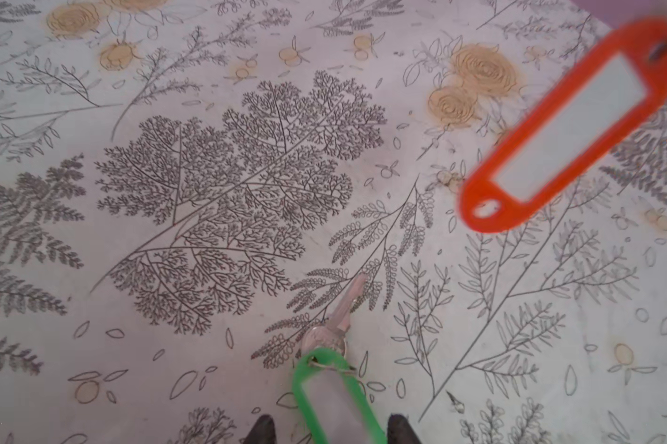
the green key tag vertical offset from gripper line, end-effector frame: 1.6 centimetres down
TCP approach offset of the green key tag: 1.1 centimetres
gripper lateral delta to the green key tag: 0.6 centimetres to the right
